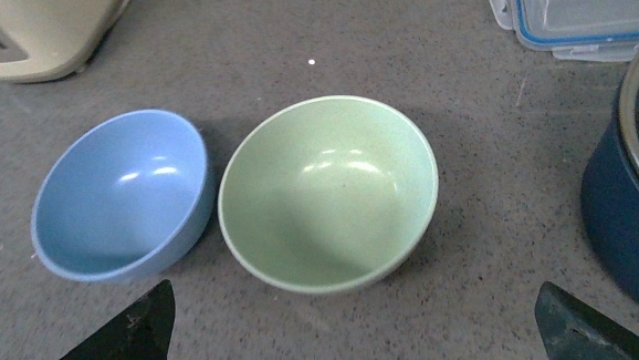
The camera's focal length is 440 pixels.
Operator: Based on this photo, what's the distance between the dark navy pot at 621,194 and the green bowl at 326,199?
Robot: 17.2 centimeters
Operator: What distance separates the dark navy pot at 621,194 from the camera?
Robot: 20.2 centimeters
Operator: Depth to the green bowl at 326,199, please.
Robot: 31.2 centimeters
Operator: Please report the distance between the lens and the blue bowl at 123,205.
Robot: 34.6 centimeters
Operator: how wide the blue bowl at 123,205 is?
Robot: 12.8 centimeters
